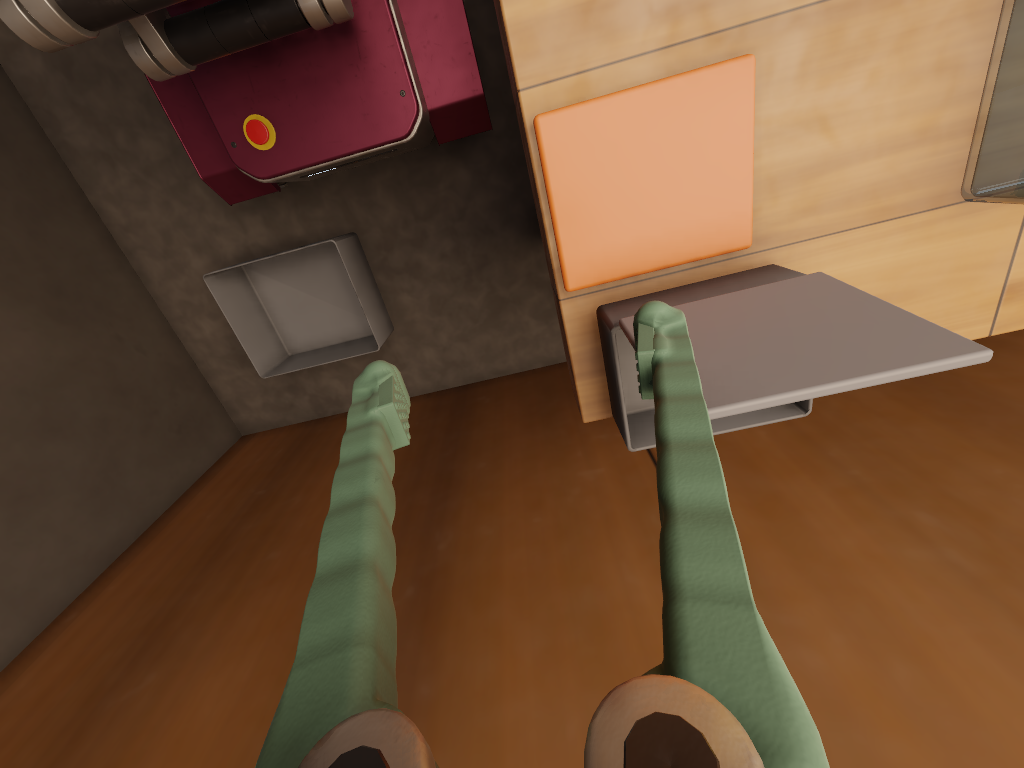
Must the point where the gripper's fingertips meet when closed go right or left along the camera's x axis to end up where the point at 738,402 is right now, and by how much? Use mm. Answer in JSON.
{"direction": "right", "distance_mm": 90}

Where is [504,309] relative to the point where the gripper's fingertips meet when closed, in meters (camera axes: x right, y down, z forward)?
(-0.021, -0.178, 0.866)

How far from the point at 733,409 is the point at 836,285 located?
12.1 centimetres

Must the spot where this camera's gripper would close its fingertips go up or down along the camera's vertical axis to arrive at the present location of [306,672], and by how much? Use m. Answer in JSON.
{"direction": "down", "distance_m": 0.055}

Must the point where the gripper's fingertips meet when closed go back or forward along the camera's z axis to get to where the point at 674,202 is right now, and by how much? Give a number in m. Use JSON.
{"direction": "forward", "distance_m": 0.091}

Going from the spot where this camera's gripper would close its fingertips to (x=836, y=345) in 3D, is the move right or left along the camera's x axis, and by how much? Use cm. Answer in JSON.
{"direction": "right", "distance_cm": 14.2}

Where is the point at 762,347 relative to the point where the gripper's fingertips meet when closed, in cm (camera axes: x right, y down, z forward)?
(11.6, -0.6, 1.9)

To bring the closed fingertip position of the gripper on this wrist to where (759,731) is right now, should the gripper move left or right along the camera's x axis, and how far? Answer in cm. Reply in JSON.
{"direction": "right", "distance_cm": 2.5}

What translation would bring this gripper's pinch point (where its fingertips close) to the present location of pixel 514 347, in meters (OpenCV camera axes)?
(0.005, -0.086, 0.913)

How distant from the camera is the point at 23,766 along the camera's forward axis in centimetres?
48.5

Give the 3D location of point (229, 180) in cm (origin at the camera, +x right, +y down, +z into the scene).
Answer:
(-50.9, -36.6, 73.6)

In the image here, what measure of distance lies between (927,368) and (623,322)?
0.13 m

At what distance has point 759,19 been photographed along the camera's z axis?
229 mm

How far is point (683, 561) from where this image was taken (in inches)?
2.51

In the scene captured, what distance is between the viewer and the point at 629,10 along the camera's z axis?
0.744 ft

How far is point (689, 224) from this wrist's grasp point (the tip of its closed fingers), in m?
0.18

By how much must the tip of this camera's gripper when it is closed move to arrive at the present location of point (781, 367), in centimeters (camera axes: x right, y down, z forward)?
(11.5, 0.4, 0.4)

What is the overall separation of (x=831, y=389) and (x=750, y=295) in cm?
9.0

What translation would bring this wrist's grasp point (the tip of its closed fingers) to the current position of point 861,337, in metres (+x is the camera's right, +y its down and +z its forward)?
(0.153, -0.009, 0.008)

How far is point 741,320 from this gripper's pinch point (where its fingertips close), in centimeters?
12.9
